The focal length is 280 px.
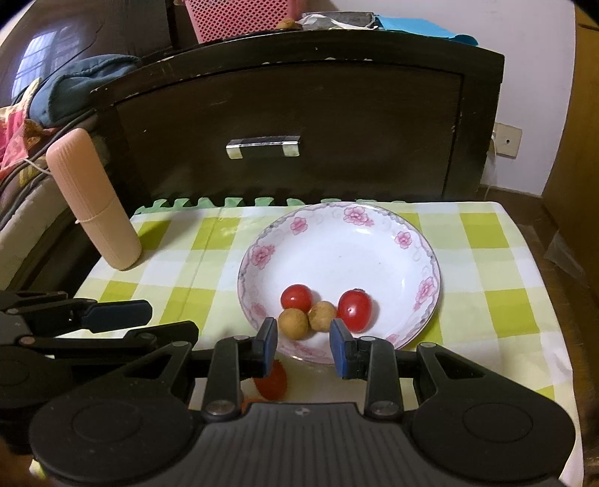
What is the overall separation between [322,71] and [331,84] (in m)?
0.018

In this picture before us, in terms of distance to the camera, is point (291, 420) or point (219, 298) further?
point (219, 298)

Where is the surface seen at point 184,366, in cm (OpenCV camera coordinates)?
(-3.6, 3.3, 7.6)

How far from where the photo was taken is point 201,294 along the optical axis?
0.285m

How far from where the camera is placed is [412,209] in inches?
12.75

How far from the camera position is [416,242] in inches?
10.18

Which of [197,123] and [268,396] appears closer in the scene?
[268,396]

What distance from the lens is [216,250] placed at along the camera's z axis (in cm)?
32.5

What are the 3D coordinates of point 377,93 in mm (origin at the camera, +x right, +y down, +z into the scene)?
(81, -177, 251)

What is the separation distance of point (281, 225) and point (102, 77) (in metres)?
0.423

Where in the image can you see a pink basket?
(239, 18)

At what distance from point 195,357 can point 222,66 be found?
30.3 centimetres

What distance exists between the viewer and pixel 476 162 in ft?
0.904

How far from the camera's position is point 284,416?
54 mm

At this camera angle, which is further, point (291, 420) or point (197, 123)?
point (197, 123)

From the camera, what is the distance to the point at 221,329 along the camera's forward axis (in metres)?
0.255

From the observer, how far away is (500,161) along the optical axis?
60.2cm

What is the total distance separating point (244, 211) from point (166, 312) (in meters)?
0.168
